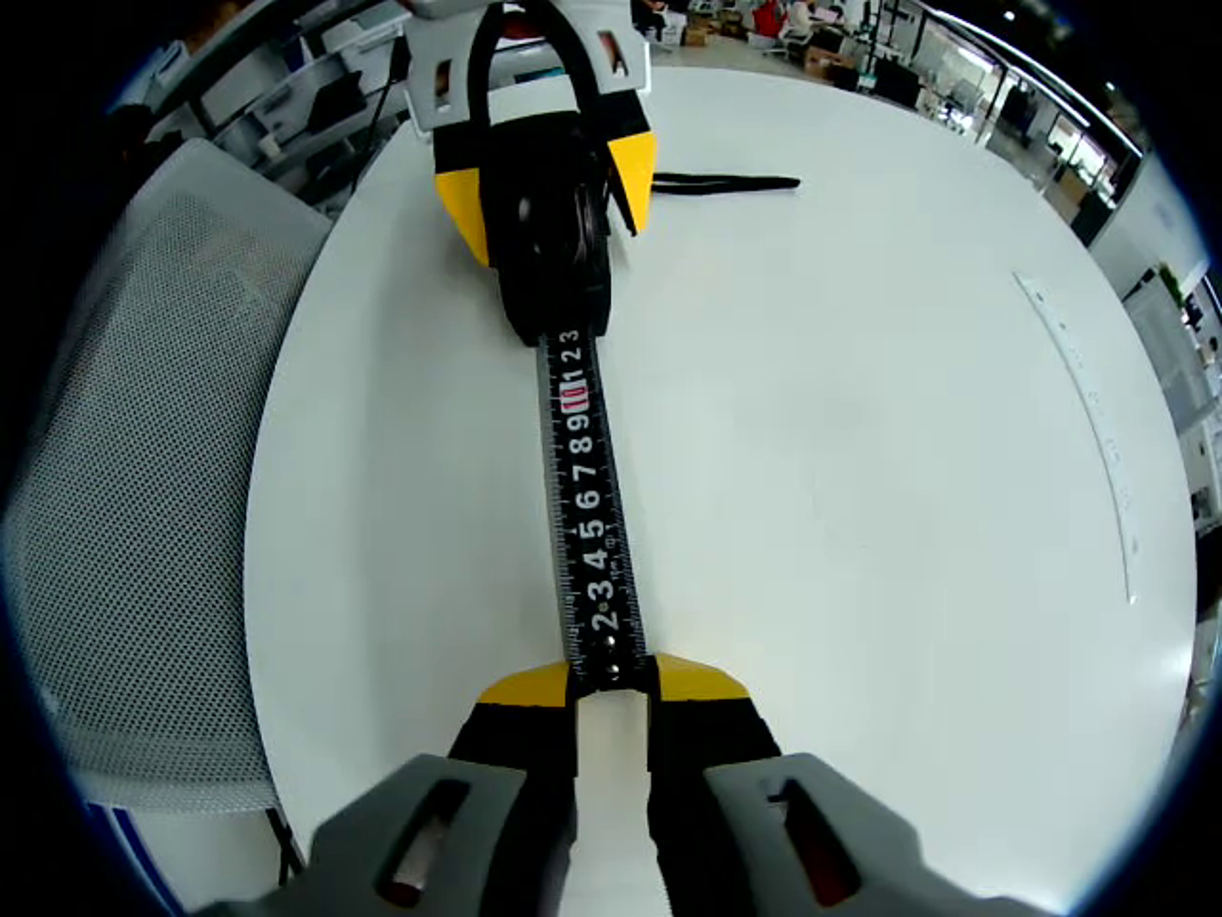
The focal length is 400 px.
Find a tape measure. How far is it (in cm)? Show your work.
Pixel: (600, 616)
Opposite edges: (550, 515), (621, 505)
Span in the image = sqrt((621 - 550)^2 + (515 - 505)^2) = 72 px
Actual span ≈ 2.3 cm
Distance from the camera = focal length * actual span / span in the image = 400 * 2.3 / 72 = 12.8 cm
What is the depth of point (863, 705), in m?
0.111
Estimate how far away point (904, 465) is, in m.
0.140
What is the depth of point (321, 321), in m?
0.189
